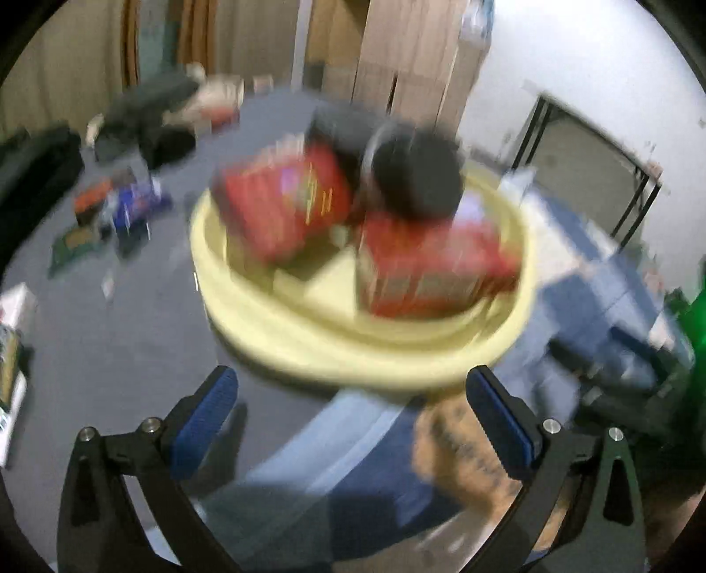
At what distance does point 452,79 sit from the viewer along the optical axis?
1.239m

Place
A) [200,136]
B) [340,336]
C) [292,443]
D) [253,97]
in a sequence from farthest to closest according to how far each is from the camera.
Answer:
[253,97], [200,136], [340,336], [292,443]

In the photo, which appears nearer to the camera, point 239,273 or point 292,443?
point 292,443

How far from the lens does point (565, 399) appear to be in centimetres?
14.1

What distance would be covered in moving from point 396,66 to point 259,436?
6.666 feet

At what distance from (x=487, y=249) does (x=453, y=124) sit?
203.3 cm

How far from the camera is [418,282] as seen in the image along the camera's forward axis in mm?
137

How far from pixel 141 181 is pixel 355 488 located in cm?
37.8

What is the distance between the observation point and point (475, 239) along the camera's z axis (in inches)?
6.12

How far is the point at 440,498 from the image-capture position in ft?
0.342

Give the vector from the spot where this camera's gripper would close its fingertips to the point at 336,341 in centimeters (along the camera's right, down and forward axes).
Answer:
(-0.6, -1.1, -0.8)

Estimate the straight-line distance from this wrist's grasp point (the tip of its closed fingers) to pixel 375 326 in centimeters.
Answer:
2.1

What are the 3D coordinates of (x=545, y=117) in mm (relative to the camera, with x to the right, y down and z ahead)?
(1292, -1135, 1159)

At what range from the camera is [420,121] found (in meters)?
1.525

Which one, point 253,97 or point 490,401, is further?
point 253,97

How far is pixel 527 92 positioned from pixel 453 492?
85.69 inches

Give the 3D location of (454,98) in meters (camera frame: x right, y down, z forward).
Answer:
(0.705, -1.292, 1.395)

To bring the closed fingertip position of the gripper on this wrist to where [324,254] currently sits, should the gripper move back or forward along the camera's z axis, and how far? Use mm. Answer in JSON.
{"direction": "forward", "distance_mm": 70}

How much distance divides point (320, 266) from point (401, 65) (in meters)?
1.895

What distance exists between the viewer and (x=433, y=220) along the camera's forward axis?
0.165m

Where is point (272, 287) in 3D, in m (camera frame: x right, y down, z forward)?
(-0.044, -0.001, 0.148)

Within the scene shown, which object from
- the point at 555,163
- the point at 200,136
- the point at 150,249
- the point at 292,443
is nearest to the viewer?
the point at 292,443

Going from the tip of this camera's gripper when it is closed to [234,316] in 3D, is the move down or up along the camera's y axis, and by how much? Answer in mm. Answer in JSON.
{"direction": "up", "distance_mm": 20}

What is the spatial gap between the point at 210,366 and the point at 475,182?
286 millimetres

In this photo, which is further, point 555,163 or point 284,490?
point 555,163

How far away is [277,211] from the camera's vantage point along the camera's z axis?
14.3 cm

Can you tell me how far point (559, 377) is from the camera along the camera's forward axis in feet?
0.499
